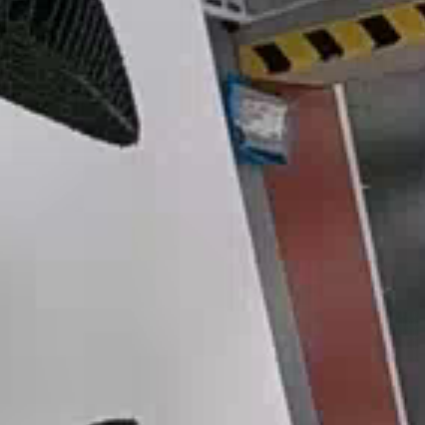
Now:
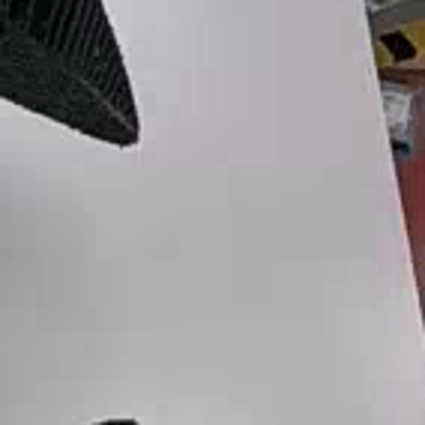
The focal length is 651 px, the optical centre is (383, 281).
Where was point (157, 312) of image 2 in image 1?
out of view
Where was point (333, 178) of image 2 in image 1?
[162, 168]
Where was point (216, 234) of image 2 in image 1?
[21, 218]
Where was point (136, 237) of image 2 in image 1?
out of view
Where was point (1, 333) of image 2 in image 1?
out of view
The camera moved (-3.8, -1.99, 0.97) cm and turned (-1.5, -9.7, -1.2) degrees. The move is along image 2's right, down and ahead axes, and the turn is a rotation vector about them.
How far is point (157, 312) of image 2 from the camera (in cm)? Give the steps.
Match in image 1: out of view, so can't triangulate
Depth by eye ≈ 30.6 cm
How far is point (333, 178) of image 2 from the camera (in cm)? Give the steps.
Match in image 1: (162, 168)
Lens distortion: small
Without the rotation = (162, 168) rotated by (1.5, 9.7, 1.2) degrees = (281, 152)
Parallax in x = 281 - 333 = -52 px
Pixels from centre = 281 - 383 = -102 px
Depth = (focal length · move right - pixels from centre · move ahead) / parallax = (651 · (-3.8) - (-102) · 0.97) / (-52) = (-2473.8 - (-98.94)) / (-52) = -2374.86 / (-52) = 45.7 cm
